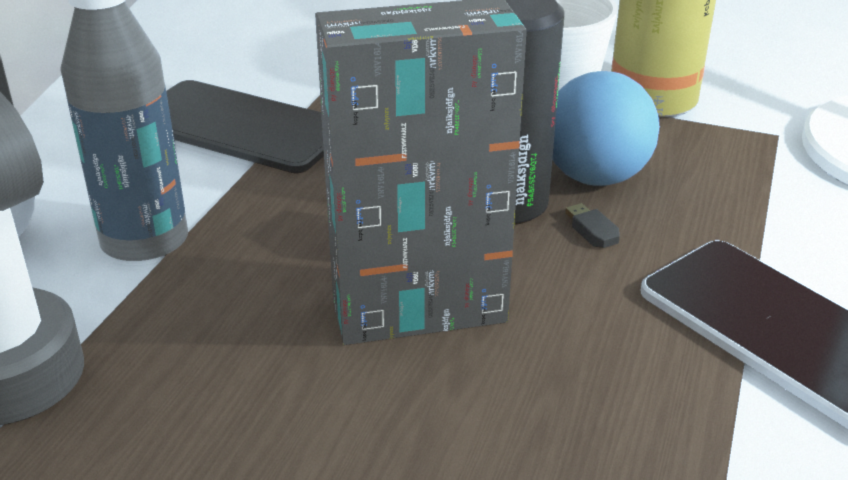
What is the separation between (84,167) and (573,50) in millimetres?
318

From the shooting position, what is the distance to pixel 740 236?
0.621m

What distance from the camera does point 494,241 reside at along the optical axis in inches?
20.48

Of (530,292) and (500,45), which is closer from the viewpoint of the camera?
(500,45)

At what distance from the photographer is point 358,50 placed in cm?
44.5

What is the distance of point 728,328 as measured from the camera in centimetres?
53.8

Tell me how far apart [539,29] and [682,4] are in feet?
0.587

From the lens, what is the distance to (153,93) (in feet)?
1.814

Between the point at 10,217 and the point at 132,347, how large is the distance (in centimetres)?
10.5

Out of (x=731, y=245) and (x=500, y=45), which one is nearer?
(x=500, y=45)

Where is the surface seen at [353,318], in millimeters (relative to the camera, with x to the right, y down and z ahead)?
(-36, 41, 529)

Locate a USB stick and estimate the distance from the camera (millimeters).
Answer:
(593,226), 614 millimeters

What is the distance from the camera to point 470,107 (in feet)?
1.551

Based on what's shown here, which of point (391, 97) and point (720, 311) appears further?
point (720, 311)

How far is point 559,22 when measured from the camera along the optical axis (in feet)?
1.846

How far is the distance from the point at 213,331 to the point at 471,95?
0.194 m

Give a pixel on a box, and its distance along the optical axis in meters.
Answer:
(420, 163), 0.484 meters

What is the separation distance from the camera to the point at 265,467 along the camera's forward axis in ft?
1.541

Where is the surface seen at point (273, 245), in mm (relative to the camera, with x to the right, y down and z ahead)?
(-90, 3, 613)
